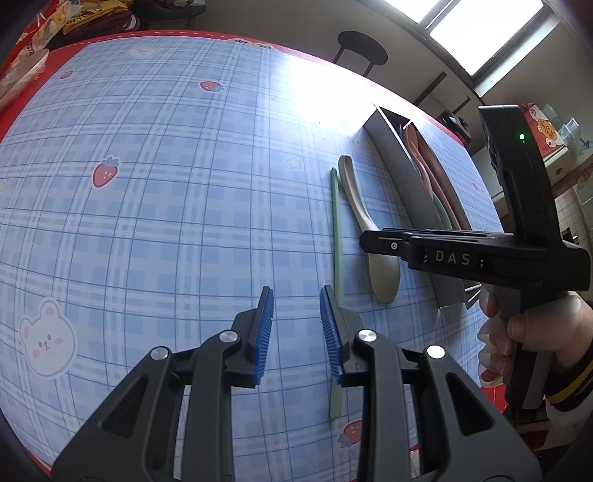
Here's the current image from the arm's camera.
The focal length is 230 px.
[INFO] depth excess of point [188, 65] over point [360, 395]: 2.7 inches
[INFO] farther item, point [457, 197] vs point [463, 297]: Point [457, 197]
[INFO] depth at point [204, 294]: 5.4 inches
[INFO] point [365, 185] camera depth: 9.5 inches
